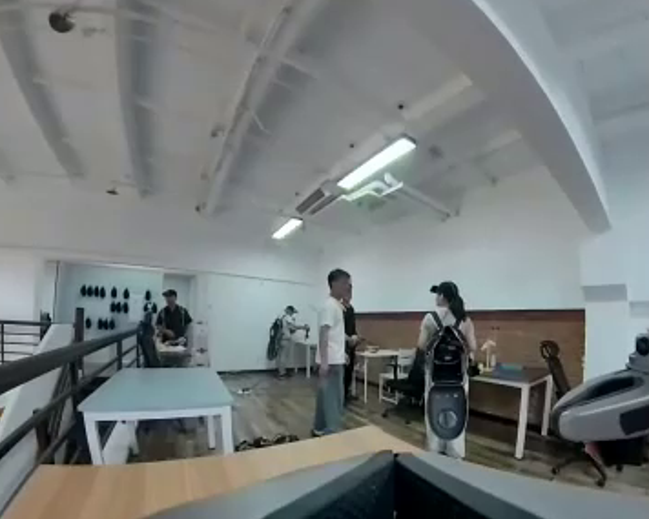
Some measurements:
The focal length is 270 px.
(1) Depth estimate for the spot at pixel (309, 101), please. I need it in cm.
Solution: 290.1 centimeters.
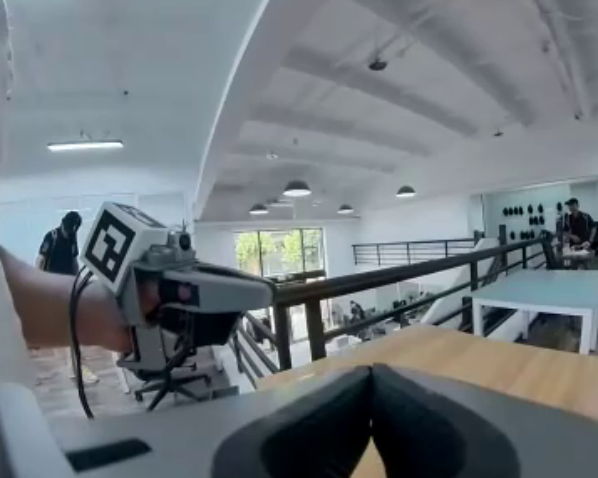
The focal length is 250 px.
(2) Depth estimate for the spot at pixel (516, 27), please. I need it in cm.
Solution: 170.3 centimeters.
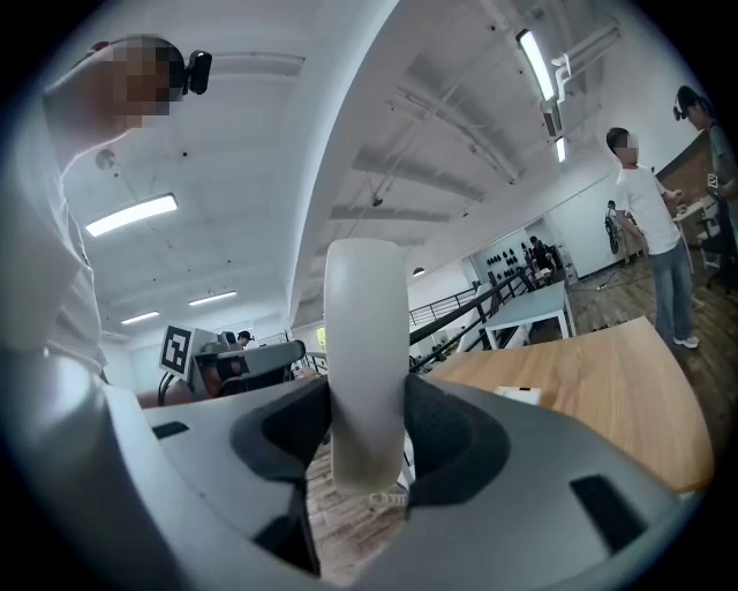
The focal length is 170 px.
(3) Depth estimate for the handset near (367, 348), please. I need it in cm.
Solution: 7.8 centimeters.
